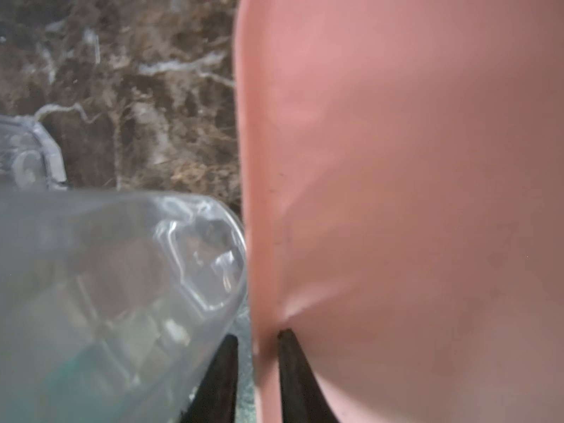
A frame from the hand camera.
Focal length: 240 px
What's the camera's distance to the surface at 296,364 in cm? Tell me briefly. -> I'd estimate 7.5 centimetres.
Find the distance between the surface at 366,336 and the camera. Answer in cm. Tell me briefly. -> 8.4 centimetres from the camera.
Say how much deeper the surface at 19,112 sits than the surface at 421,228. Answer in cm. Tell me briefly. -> It's 7.6 centimetres farther away.
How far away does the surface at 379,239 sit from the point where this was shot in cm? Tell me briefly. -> It's 7.7 centimetres away.
